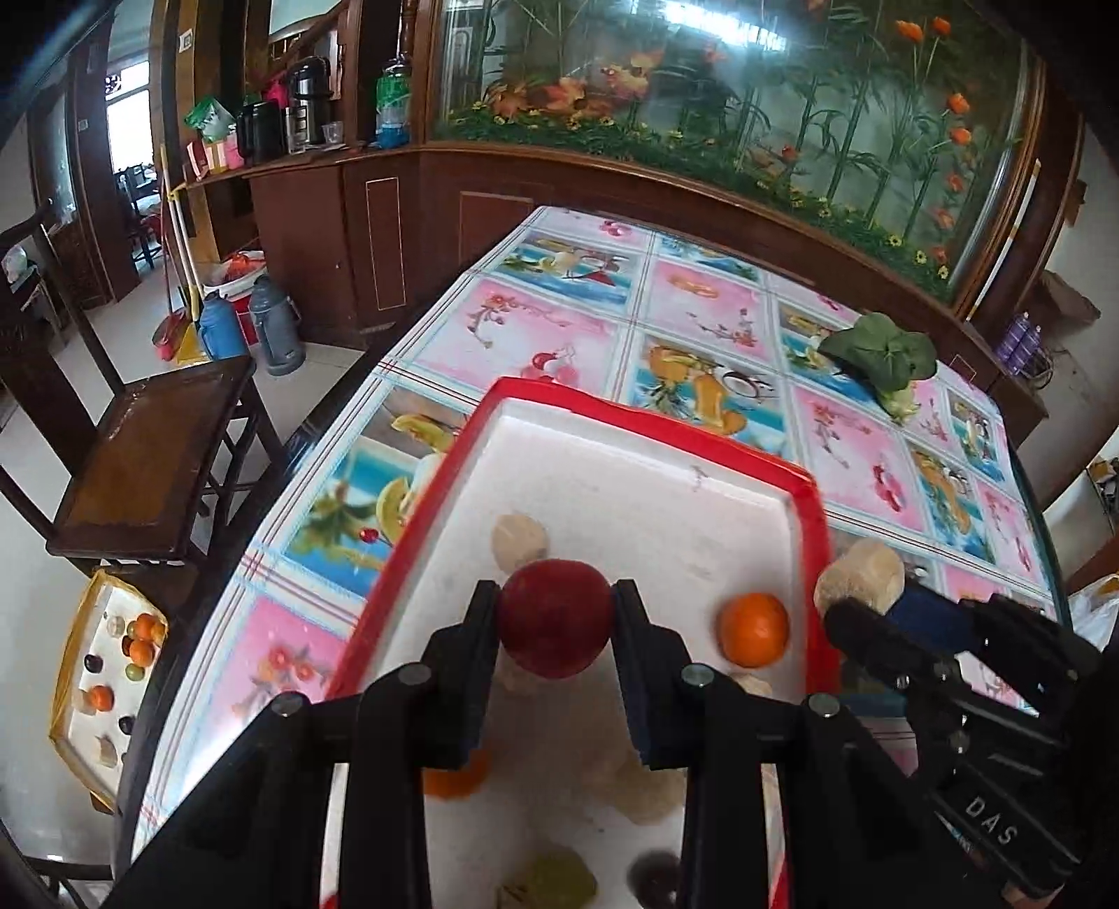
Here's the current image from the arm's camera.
(1) To make the orange located at (755, 619)'s bounding box enclose the red apple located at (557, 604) as well, do you extend it on the right or left side?
Solution: Left
(2) If a depth image from this camera shows near things brighter, would the red apple appear darker than the orange located at (755, 619)?
Solution: No
(3) If depth is the z coordinate along the optical axis, pointing away from the lens, is the depth of the red apple lower than that of the orange located at (755, 619)?
Solution: Yes
(4) Would a person facing the camera need to reach to their left to get the orange located at (755, 619)?
Solution: Yes
